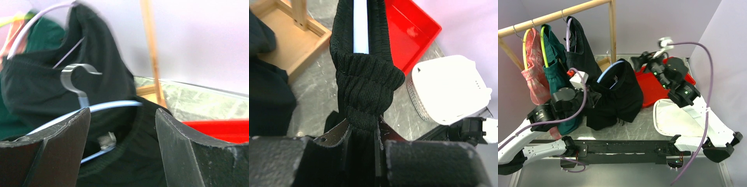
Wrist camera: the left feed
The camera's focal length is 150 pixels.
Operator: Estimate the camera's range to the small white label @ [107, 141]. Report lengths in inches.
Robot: 13.0 in
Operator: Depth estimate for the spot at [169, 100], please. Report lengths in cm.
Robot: 70.2 cm
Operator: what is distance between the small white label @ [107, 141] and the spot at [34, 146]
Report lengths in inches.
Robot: 11.0 in
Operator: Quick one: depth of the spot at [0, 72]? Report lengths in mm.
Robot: 318 mm
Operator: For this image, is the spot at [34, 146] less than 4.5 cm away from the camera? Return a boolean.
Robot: False
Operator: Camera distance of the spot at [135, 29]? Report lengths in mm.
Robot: 662 mm
